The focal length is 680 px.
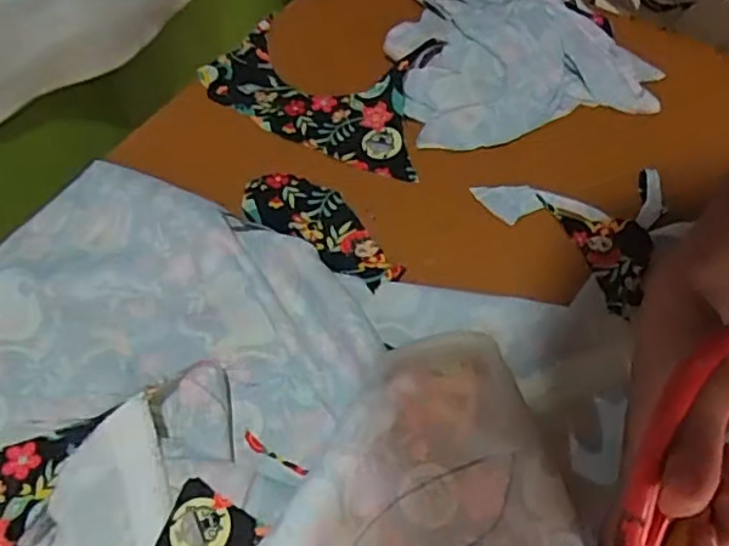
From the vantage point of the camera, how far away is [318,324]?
370 millimetres

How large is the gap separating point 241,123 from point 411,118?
12.0cm

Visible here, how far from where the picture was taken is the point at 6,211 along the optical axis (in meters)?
0.69

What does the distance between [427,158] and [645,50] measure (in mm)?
206

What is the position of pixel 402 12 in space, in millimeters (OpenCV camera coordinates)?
(35, -234, 603)

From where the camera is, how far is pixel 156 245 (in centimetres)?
40.1

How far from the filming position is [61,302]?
0.40m

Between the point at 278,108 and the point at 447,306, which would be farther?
the point at 278,108

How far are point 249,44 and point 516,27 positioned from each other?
0.667 ft

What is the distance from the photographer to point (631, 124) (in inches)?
18.82

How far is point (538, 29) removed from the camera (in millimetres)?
498

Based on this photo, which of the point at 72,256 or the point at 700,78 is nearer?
the point at 72,256

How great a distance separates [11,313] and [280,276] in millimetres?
156

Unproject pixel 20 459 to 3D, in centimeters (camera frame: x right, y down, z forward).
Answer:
(-17.7, 9.6, 36.2)

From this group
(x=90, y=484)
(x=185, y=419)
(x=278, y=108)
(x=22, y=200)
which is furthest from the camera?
(x=22, y=200)

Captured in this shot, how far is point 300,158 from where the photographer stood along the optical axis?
1.525 feet

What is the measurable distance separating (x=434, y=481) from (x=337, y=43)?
1.401 feet

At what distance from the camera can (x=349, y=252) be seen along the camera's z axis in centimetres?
42.4

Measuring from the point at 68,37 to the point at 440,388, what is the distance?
476 mm

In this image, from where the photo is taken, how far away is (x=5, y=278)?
406 millimetres

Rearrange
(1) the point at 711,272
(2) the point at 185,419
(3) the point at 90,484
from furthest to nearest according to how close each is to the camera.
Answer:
(2) the point at 185,419 > (3) the point at 90,484 > (1) the point at 711,272

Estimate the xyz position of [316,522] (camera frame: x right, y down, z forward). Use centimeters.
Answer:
(-2.0, 10.4, 28.6)
